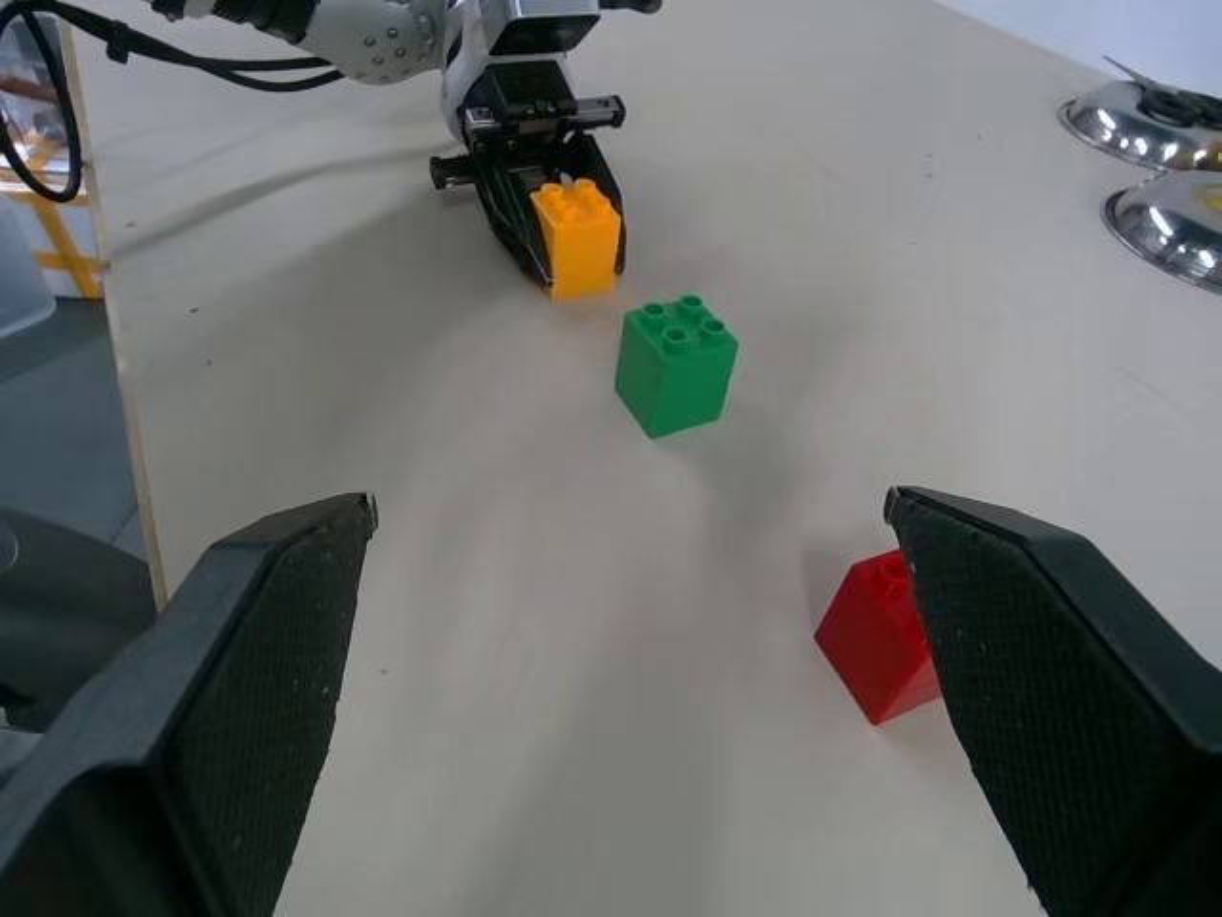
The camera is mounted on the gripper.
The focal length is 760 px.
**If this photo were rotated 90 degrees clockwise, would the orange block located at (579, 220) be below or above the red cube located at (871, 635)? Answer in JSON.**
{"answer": "above"}

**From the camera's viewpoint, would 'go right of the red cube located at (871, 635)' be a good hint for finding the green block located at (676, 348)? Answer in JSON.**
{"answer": "no"}

